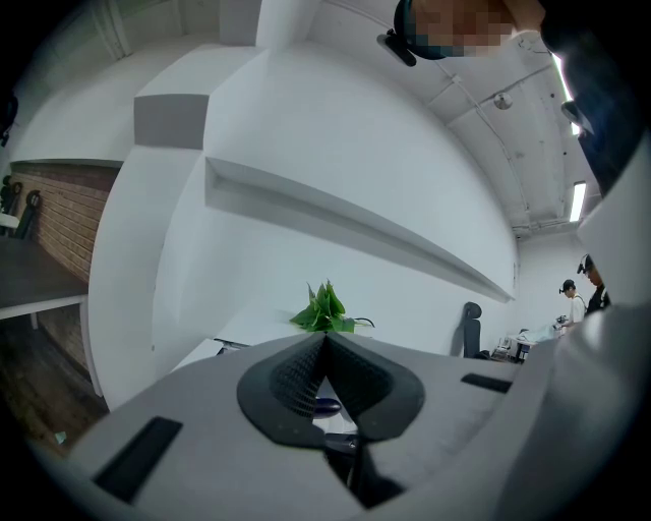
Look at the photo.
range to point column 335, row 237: 30.2 in
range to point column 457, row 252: 34.8 in
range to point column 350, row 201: 24.3 in
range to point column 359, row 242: 32.0 in
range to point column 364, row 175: 25.6 in
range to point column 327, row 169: 23.2 in
